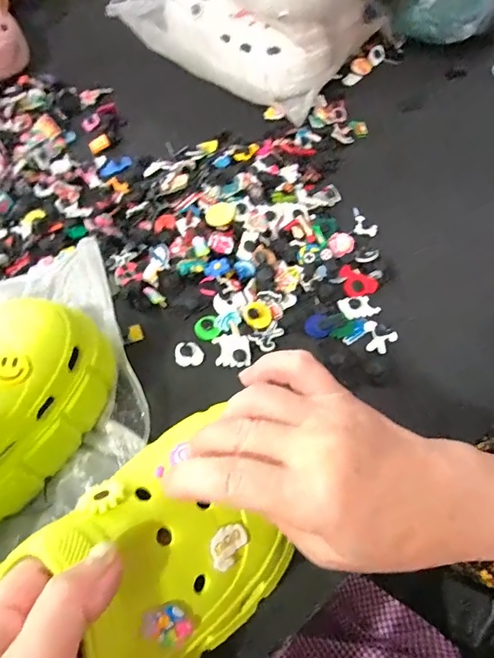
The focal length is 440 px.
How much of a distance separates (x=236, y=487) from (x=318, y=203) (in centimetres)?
36.0

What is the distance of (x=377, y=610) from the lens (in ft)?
1.648

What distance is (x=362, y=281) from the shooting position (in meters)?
0.418

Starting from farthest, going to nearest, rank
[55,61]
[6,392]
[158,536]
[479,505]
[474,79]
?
[55,61] > [474,79] > [6,392] > [158,536] > [479,505]

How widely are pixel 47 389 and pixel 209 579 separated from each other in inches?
6.26

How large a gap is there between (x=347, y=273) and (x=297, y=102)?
0.877 feet

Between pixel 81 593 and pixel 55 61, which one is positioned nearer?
pixel 81 593

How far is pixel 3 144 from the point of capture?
0.532 metres

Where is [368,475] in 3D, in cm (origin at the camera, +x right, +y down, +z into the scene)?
(5.1, 6.2, 18.5)

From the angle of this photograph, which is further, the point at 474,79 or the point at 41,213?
the point at 474,79

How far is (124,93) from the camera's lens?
954mm

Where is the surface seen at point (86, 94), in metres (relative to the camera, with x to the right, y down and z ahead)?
(-0.219, -0.321, 0.610)

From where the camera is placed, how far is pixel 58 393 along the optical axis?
30.2 centimetres

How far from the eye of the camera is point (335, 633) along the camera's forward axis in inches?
20.06

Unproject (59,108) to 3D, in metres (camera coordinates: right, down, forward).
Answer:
(-0.254, -0.300, 0.606)

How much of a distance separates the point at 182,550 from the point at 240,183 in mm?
382

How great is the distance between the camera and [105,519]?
0.213 m

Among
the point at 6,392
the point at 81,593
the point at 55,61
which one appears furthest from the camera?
the point at 55,61

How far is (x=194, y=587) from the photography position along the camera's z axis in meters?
0.220

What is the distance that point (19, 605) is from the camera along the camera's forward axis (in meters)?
0.180

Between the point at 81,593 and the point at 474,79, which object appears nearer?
the point at 81,593

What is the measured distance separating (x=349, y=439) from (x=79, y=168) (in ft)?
1.565

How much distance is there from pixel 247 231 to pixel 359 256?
114 mm
